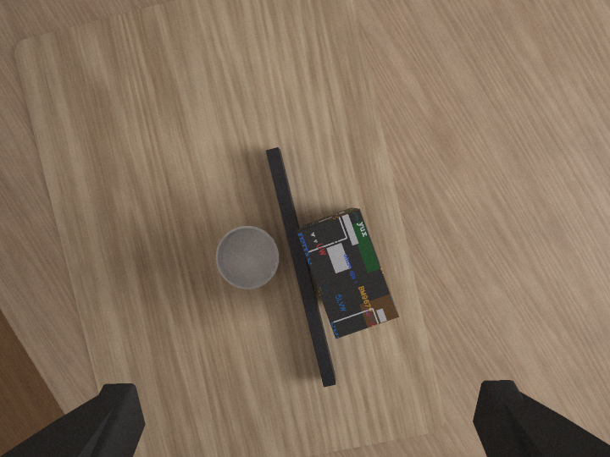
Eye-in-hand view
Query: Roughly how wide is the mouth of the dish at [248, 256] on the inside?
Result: 7 centimetres
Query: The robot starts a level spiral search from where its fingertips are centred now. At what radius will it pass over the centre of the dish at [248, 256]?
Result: 9 centimetres
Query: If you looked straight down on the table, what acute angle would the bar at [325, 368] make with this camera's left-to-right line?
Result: 76°
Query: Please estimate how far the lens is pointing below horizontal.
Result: 86°
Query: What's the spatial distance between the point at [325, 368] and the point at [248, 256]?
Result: 15 centimetres
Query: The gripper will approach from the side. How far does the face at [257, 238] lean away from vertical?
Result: 90°
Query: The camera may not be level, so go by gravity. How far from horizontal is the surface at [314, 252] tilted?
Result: 0°
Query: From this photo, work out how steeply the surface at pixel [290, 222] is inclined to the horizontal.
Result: 0°
